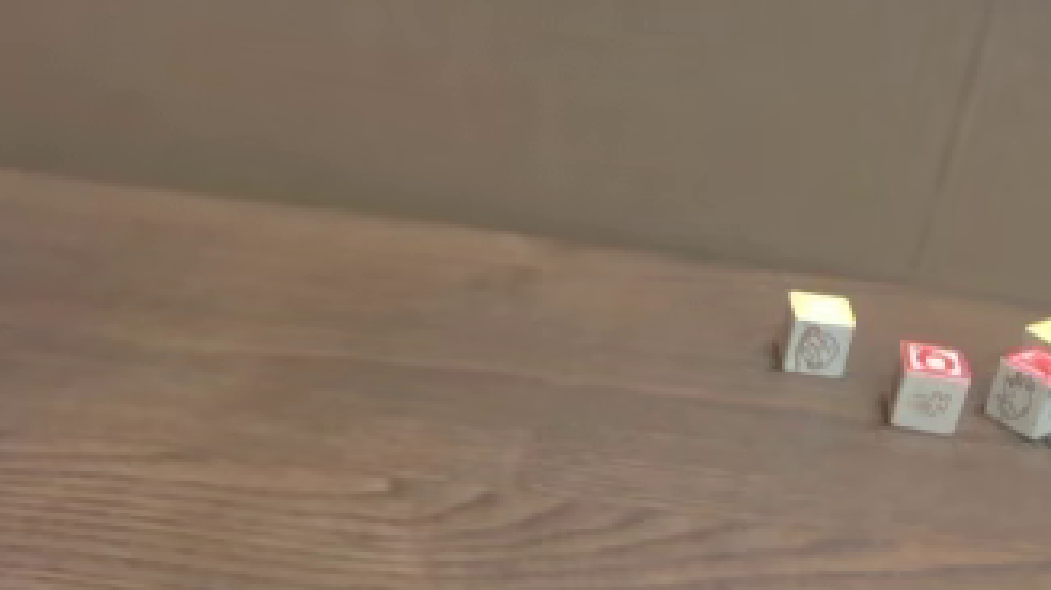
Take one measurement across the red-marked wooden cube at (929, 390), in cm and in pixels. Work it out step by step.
Physical size ~ 3.8 cm
Endpoints: (923, 431), (937, 349)
Apparent size = sqrt((937 - 923)**2 + (431 - 349)**2) = 83 px
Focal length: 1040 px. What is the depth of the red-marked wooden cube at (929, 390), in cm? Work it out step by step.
Depth = focal length * physical size / apparent size = 1040 * 3.8 / 83 = 47.6 cm
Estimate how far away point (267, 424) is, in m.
0.42
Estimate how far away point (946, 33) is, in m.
0.56
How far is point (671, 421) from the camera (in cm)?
46.1
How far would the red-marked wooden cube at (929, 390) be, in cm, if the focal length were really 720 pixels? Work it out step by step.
Depth = focal length * physical size / apparent size = 720 * 3.8 / 83 = 33.0 cm
